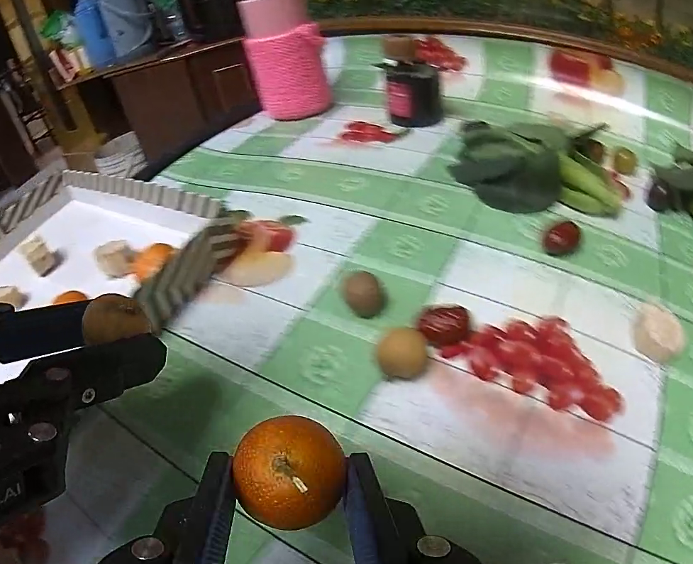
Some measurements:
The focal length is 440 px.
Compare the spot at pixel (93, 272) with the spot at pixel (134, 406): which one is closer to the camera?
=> spot at pixel (134, 406)
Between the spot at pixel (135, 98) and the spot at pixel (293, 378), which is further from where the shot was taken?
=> spot at pixel (135, 98)
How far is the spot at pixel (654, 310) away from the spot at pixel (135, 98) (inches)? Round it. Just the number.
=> 67
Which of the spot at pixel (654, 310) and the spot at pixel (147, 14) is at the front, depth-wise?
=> spot at pixel (654, 310)
